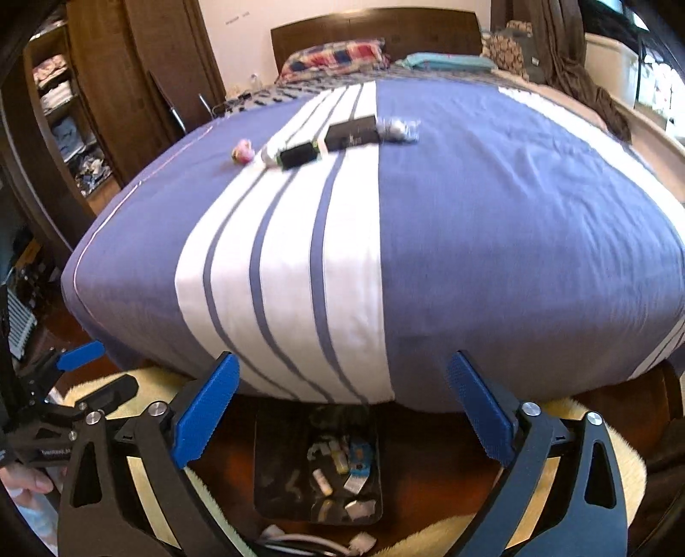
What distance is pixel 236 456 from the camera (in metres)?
0.51

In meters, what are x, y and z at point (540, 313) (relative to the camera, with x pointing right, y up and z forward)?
(0.150, -0.024, 0.156)

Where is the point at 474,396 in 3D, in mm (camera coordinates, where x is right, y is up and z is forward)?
(50, -43, 83)

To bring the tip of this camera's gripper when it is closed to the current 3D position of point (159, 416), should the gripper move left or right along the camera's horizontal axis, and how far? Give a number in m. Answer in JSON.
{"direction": "left", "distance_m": 0.057}

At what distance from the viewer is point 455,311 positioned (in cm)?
17.5

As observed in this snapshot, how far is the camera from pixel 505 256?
16.5 cm

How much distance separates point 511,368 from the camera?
0.18 metres

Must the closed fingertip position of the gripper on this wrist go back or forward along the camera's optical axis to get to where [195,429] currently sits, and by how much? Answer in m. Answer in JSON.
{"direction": "back", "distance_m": 0.064}

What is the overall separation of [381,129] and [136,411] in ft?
1.94

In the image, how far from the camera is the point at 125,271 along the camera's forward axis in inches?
10.39

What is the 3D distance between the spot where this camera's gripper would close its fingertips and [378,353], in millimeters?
82

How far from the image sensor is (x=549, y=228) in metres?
0.16

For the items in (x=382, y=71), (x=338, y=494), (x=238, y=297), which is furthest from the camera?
(x=382, y=71)

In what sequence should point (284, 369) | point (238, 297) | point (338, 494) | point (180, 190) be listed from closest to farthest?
1. point (238, 297)
2. point (284, 369)
3. point (180, 190)
4. point (338, 494)

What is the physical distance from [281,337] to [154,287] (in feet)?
0.53

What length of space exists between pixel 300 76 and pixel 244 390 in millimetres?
1648

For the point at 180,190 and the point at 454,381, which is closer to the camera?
the point at 454,381

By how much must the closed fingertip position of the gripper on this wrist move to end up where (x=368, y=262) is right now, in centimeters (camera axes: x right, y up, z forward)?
(1.8, 5.0, 5.8)

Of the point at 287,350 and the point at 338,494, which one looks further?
the point at 338,494

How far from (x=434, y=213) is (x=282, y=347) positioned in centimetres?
17.1

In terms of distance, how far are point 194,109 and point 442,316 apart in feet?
6.63

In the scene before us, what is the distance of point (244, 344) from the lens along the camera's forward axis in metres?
0.24

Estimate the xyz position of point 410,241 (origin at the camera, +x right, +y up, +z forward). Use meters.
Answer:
(0.049, 0.029, 0.184)

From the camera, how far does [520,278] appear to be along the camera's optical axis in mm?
161

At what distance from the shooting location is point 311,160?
0.998ft

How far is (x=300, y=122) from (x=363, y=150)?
28.3 cm

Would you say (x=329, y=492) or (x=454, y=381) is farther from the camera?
(x=329, y=492)
